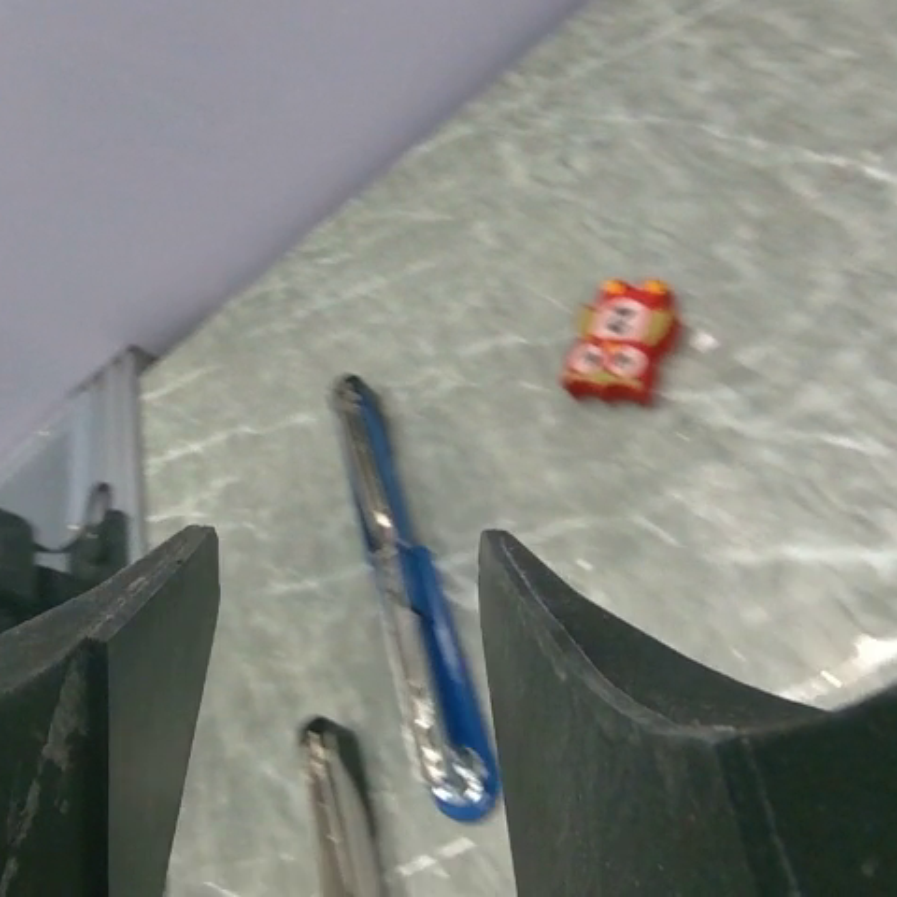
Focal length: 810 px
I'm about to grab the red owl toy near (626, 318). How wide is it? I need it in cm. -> 5.0 centimetres
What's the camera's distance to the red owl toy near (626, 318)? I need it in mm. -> 448 millimetres
